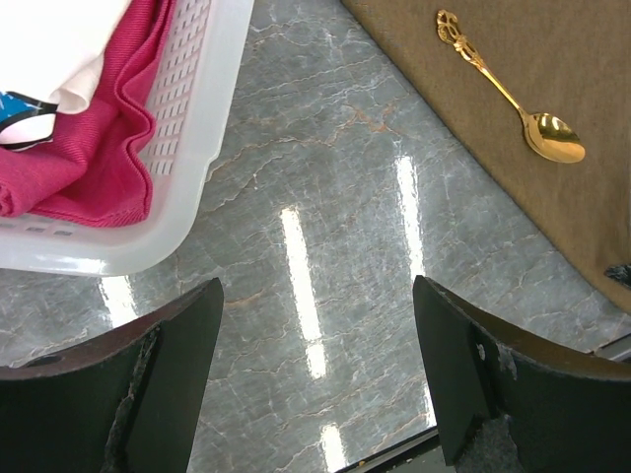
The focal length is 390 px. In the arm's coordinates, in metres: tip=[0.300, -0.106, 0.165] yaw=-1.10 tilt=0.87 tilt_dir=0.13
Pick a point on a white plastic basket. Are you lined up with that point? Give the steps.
White plastic basket: at (193, 88)
Where the gripper would land if it went straight down: (244, 248)
Gap right in the picture ≈ -0.040 m
Gap up in the picture ≈ 0.085 m
Picture right, in the arm's axes = (cos(yaw), sin(yaw)) = (cos(-1.10), sin(-1.10)) = (0.454, -0.891)
Picture up, in the arm's axes = (-sin(yaw), cos(yaw)) = (0.891, 0.454)
Move = gap right * picture right + gap up * picture up = -0.040 * (0.454, -0.891) + 0.085 * (0.891, 0.454) = (0.058, 0.074) m
Target = tip + move = (0.300, -0.106) + (0.058, 0.074) = (0.358, -0.032) m
Length of the move = sqrt(0.058^2 + 0.074^2) = 0.094 m
Lined up (within 0.02 m)? 0.094 >= 0.02, so no
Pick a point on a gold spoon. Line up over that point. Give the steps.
Gold spoon: at (548, 135)
Where the gripper would land if it went straight down: (244, 248)
Gap right in the picture ≈ 0.295 m
Gap up in the picture ≈ 0.100 m
Picture right, in the arm's axes = (cos(yaw), sin(yaw)) = (cos(-1.10), sin(-1.10)) = (0.454, -0.891)
Picture up, in the arm's axes = (-sin(yaw), cos(yaw)) = (0.891, 0.454)
Move = gap right * picture right + gap up * picture up = 0.295 * (0.454, -0.891) + 0.100 * (0.891, 0.454) = (0.223, -0.217) m
Target = tip + move = (0.300, -0.106) + (0.223, -0.217) = (0.523, -0.323) m
Length of the move = sqrt(0.223^2 + (-0.217)^2) = 0.311 m
Lined up before the move (within 0.02 m)? 0.311 >= 0.02, so no
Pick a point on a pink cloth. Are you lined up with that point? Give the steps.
Pink cloth: at (86, 177)
Where the gripper would land if it went straight down: (244, 248)
Gap right in the picture ≈ -0.095 m
Gap up in the picture ≈ 0.049 m
Picture right, in the arm's axes = (cos(yaw), sin(yaw)) = (cos(-1.10), sin(-1.10)) = (0.454, -0.891)
Picture up, in the arm's axes = (-sin(yaw), cos(yaw)) = (0.891, 0.454)
Move = gap right * picture right + gap up * picture up = -0.095 * (0.454, -0.891) + 0.049 * (0.891, 0.454) = (0.001, 0.107) m
Target = tip + move = (0.300, -0.106) + (0.001, 0.107) = (0.301, 0.001) m
Length of the move = sqrt(0.001^2 + 0.107^2) = 0.107 m
Lined up (within 0.02 m)? 0.107 >= 0.02, so no
